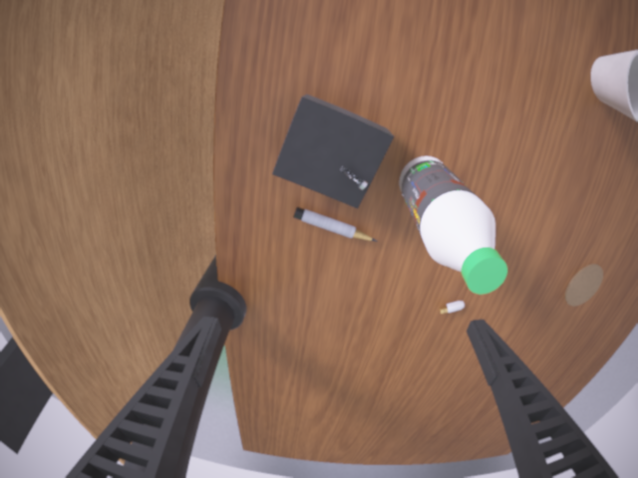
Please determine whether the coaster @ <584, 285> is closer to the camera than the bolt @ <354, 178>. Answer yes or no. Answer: No.
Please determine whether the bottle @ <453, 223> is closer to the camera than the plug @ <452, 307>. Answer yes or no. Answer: Yes.
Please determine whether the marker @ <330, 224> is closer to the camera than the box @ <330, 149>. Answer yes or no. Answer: No.
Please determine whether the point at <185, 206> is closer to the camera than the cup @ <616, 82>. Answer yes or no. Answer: No.
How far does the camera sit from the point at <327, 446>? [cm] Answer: 71.1
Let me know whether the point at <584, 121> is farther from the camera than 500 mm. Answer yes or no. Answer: No.
